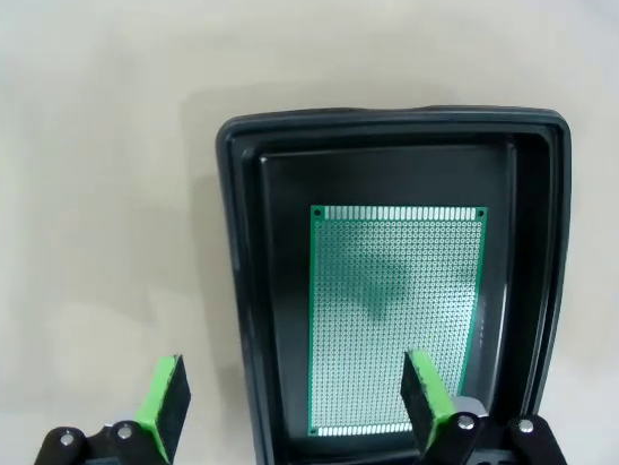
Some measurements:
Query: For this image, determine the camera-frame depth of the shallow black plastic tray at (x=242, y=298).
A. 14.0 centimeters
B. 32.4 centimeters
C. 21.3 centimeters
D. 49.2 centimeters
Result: A
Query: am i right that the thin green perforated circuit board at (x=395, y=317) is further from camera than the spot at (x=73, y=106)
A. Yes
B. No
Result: A
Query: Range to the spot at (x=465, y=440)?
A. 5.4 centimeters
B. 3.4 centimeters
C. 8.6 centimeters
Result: C
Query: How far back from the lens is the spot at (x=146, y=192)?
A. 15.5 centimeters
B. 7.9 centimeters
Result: A
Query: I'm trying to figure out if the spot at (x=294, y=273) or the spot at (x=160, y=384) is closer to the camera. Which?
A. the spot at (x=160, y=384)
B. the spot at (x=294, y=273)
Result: A
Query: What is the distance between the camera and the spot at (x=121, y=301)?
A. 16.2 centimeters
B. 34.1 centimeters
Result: A
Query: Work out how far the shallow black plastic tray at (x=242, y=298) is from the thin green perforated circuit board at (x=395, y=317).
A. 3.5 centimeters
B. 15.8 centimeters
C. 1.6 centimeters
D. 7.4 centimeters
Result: D
